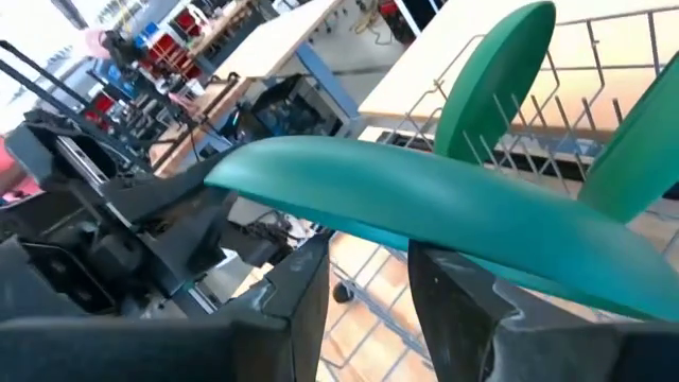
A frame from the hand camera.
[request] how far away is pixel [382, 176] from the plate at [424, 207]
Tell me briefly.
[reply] Around 0.6 inches, point to point.
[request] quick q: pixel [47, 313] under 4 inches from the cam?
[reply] No
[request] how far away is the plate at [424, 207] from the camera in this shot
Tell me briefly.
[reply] The plate at [424, 207] sits about 3.8 inches away.
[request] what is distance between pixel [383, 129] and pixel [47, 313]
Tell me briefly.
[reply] I get 32.2 inches.
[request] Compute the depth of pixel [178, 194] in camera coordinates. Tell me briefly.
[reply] It's about 7.7 inches away.
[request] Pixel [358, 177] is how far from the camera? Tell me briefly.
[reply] About 4.2 inches from the camera.
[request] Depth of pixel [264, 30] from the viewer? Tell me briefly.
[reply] It's roughly 114.5 inches from the lens.
